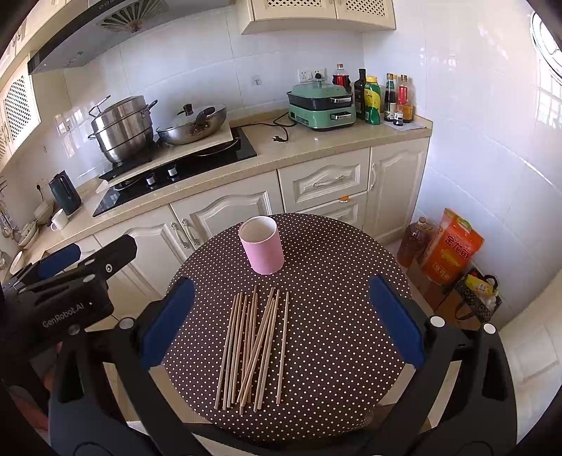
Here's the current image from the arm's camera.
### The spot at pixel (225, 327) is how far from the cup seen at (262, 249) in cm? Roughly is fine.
Approximately 19 cm

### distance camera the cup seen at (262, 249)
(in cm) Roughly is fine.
Approximately 44 cm

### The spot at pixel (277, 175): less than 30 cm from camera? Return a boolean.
False

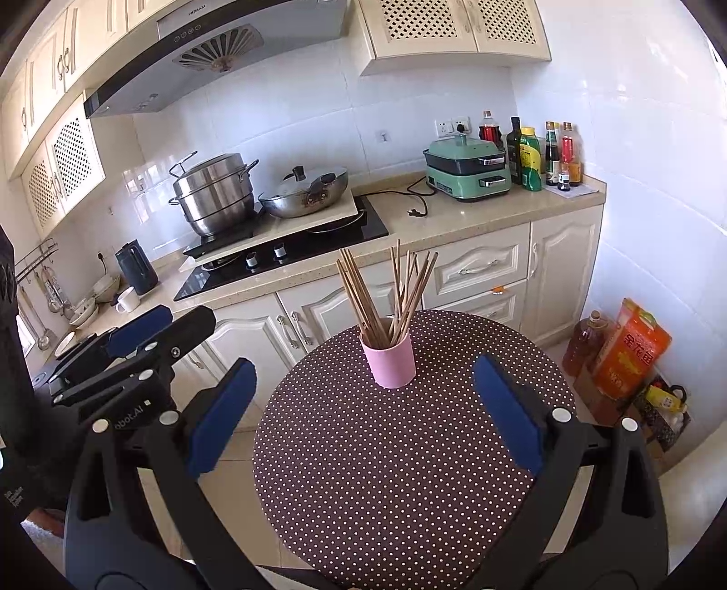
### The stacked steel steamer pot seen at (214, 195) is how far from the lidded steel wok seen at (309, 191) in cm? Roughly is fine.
Approximately 33 cm

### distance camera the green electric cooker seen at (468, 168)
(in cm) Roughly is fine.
Approximately 81 cm

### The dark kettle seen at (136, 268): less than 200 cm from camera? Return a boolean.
True

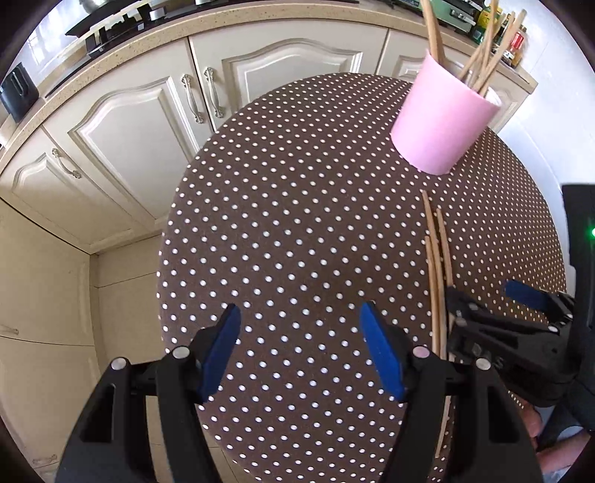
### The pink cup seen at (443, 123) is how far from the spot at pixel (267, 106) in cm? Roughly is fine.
Approximately 19 cm

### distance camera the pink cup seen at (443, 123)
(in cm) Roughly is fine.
Approximately 15 cm

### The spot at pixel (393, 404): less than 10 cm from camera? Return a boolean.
False

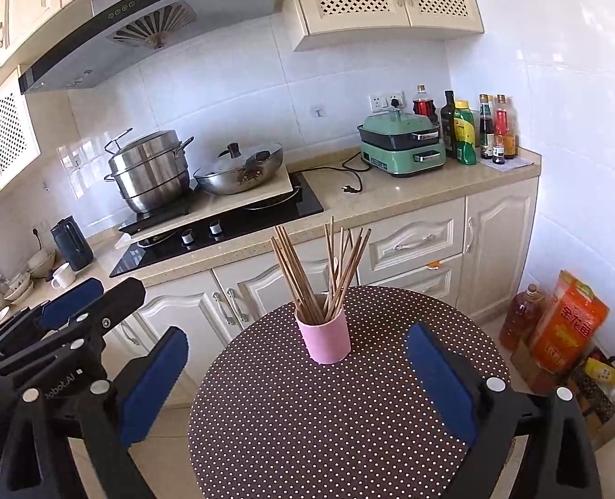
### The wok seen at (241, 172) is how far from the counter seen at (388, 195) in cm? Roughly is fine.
Approximately 45 cm

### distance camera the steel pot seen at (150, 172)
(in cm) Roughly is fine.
Approximately 80 cm

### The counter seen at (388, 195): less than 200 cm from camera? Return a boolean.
True

